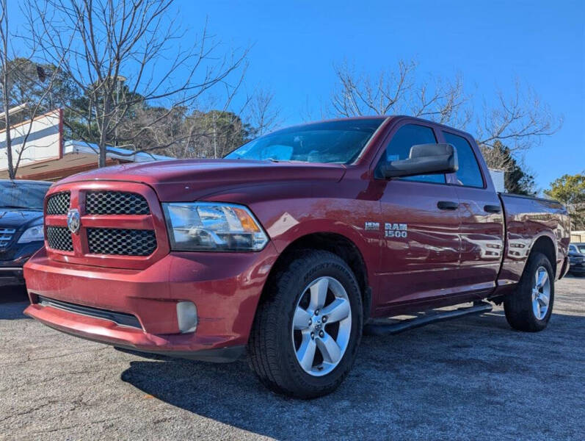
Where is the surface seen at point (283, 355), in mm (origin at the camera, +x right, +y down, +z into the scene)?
(-46, 700, 2709)

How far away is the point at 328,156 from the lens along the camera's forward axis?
3725 mm

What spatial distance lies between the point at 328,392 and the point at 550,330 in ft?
12.0

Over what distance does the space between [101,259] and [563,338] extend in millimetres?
4403

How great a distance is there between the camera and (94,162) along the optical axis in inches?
666

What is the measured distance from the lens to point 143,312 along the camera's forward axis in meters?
2.54

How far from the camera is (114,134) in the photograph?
34.0 ft

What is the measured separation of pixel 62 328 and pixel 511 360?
126 inches

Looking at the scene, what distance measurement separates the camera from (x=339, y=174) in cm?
324

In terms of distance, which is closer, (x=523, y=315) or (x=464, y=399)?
(x=464, y=399)

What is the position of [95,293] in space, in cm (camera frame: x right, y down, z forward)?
(-103, 38, 271)

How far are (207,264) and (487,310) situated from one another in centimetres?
323

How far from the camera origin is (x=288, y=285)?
9.05ft

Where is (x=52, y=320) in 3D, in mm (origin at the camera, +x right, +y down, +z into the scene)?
(-1359, 563, 2949)

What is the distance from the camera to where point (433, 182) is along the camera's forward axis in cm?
406

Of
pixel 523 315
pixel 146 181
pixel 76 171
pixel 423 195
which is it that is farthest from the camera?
pixel 76 171

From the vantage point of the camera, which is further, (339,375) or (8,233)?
(8,233)

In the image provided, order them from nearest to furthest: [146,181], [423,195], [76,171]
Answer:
[146,181]
[423,195]
[76,171]

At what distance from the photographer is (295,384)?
2775 mm

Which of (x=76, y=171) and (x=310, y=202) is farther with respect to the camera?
(x=76, y=171)

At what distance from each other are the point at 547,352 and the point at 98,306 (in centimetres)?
362

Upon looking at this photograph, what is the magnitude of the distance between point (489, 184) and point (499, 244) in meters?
0.60

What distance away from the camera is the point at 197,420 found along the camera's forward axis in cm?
257
